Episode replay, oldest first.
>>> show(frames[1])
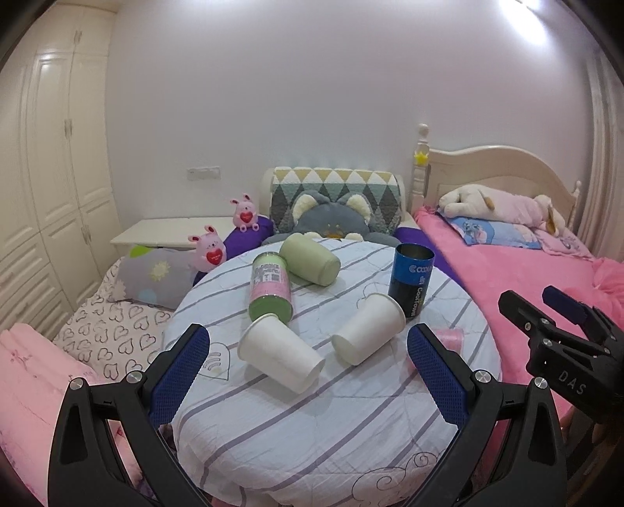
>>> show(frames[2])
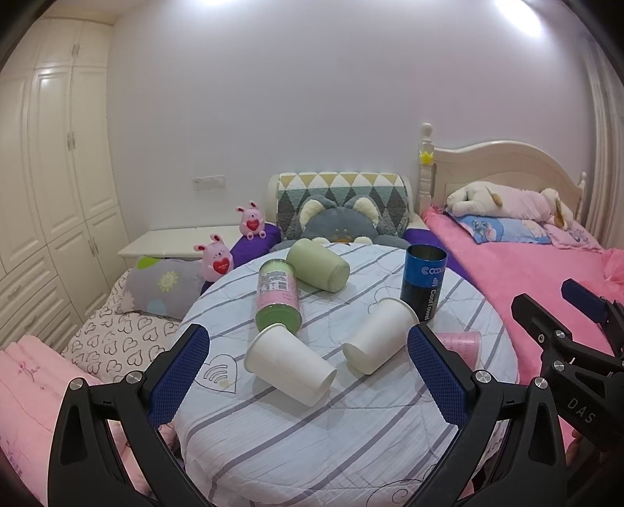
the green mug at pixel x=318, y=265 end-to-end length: 12.2 centimeters
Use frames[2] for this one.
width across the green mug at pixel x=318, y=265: 7.5 centimeters
